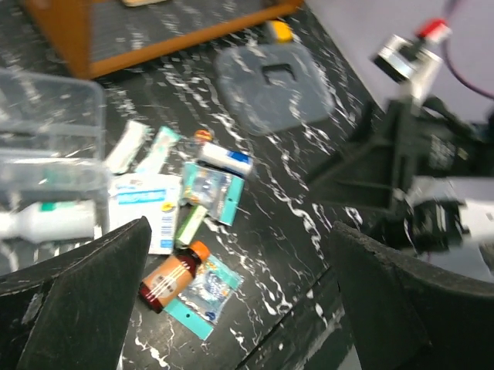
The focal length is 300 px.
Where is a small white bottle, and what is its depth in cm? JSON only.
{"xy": [42, 223], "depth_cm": 33.0}
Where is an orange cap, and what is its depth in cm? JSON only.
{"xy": [197, 247], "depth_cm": 40.0}
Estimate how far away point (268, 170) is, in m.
0.529
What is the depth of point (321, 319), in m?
0.491
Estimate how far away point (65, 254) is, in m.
0.098
